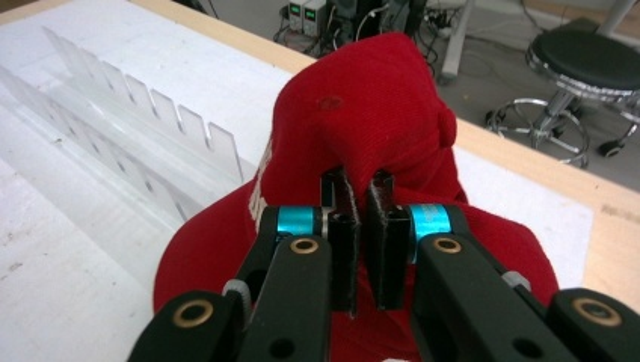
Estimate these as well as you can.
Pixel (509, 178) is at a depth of 332 mm.
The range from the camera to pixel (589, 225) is 299 mm.
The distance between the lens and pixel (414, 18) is 1662 mm.
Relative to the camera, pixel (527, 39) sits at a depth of 1815 mm.
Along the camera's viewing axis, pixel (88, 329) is 232 mm out.
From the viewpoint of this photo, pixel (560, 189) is 348 mm away.
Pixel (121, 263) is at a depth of 264 mm.
